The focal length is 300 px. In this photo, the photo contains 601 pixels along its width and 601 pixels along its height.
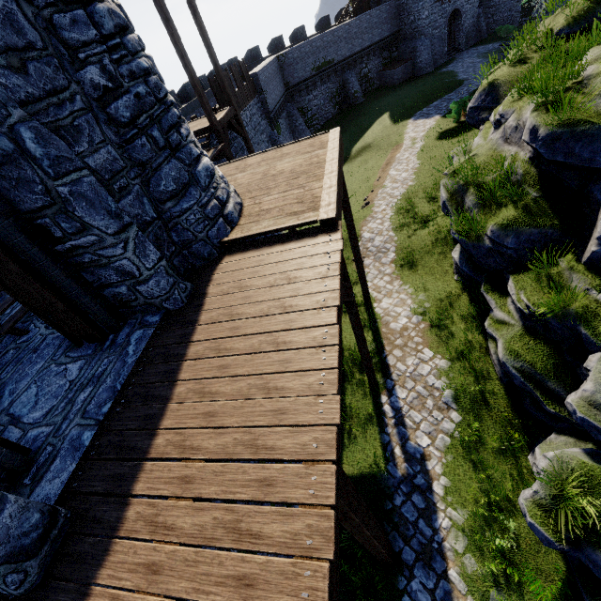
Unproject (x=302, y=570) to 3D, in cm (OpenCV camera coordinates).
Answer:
(2, 195, 217)

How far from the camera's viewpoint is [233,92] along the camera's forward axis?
1770 centimetres

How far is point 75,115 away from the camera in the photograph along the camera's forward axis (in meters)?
3.96

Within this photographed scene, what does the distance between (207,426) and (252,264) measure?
288 cm

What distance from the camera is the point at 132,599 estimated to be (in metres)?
2.36

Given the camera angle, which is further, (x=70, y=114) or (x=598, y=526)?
(x=598, y=526)

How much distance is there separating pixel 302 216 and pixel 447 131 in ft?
64.5

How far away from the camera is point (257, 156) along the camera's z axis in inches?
372

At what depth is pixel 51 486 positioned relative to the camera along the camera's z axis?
10.7 ft

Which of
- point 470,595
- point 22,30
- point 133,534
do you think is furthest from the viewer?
point 470,595

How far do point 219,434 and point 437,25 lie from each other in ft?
147

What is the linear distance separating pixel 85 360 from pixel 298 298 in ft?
11.5

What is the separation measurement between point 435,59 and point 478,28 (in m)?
8.66

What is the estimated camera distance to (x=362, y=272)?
1056 centimetres

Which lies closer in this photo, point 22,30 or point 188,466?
point 188,466

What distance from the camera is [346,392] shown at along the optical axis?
30.6ft

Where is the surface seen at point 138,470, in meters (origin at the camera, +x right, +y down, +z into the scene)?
(-1.69, 1.78, 3.14)

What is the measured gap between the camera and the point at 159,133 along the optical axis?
5172mm

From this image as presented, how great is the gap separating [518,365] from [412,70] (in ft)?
130

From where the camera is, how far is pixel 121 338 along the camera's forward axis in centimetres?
483

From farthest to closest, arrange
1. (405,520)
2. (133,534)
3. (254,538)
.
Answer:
(405,520) → (133,534) → (254,538)

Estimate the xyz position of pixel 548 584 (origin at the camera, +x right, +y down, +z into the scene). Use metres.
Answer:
(4.56, 5.22, 5.52)

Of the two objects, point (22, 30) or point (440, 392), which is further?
point (440, 392)
